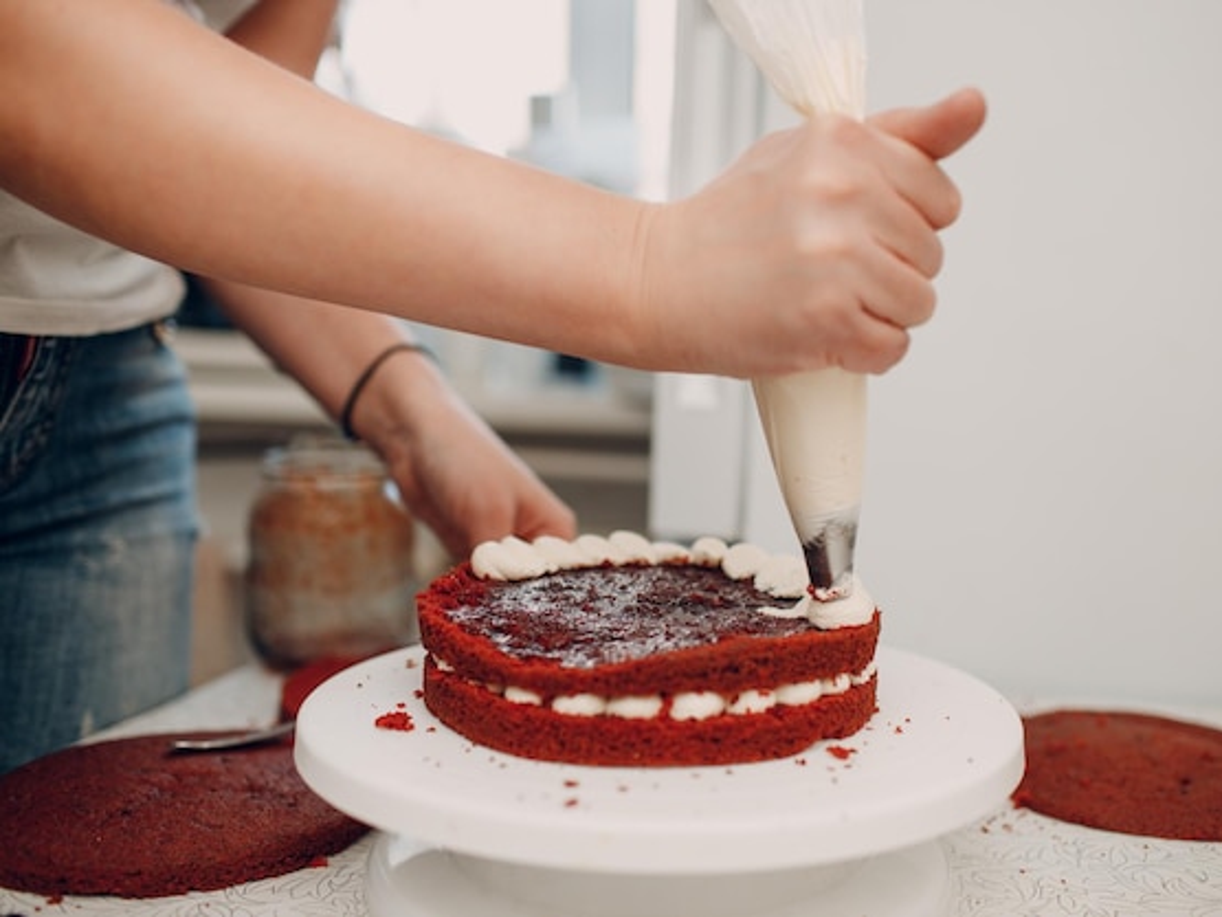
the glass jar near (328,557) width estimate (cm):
9.0
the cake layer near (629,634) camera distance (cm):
69.7
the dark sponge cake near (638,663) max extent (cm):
16.1
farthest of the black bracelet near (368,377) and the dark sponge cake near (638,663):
black bracelet
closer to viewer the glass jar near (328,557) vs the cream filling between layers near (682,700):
cream filling between layers
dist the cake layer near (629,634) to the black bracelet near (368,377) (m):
0.316
